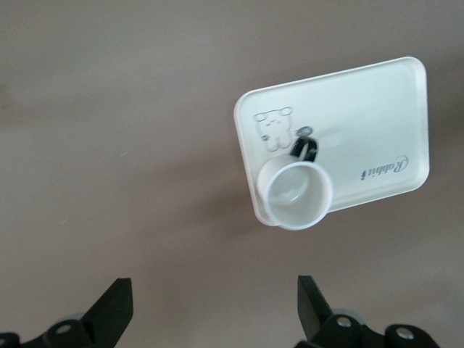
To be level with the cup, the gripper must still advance 0.303 meters.
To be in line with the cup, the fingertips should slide 0.111 meters to the right.
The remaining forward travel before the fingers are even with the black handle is 0.271 meters.
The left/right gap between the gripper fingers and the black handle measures 0.115 meters to the right.
